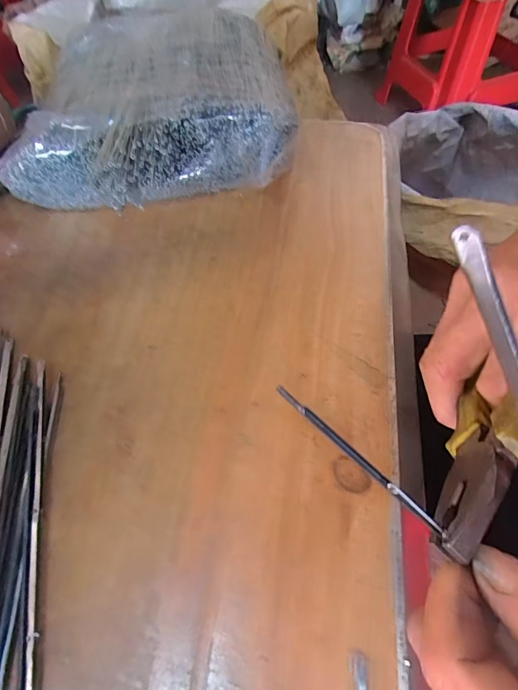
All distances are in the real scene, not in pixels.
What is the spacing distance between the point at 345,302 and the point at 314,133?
191mm

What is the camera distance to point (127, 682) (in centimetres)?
18.0

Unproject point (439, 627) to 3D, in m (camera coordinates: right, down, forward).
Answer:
(0.058, 0.091, 0.131)

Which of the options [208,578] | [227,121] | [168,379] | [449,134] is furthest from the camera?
[449,134]

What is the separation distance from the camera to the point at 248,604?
19.2 centimetres

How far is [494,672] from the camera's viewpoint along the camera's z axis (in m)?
0.120

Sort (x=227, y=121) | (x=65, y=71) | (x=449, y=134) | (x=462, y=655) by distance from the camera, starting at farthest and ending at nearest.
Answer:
(x=449, y=134), (x=65, y=71), (x=227, y=121), (x=462, y=655)

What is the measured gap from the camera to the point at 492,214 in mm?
389

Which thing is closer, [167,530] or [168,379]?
[167,530]

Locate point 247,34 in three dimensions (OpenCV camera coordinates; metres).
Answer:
(-0.010, -0.271, 0.342)

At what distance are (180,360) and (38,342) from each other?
0.100 meters

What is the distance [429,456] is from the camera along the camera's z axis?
0.219 meters

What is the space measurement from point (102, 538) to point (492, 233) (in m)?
0.418

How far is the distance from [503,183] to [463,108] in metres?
0.145

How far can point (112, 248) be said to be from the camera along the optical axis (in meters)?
0.318

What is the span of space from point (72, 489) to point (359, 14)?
225.1 cm

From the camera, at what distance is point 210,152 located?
0.978ft

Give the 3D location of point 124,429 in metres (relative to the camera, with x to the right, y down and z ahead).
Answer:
(-0.080, 0.050, 0.238)

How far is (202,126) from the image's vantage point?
0.277 meters

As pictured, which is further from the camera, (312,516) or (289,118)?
(289,118)

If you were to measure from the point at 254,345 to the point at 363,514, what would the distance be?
0.383ft

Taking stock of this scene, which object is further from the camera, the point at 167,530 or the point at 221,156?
the point at 221,156

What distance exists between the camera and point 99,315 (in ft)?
0.932
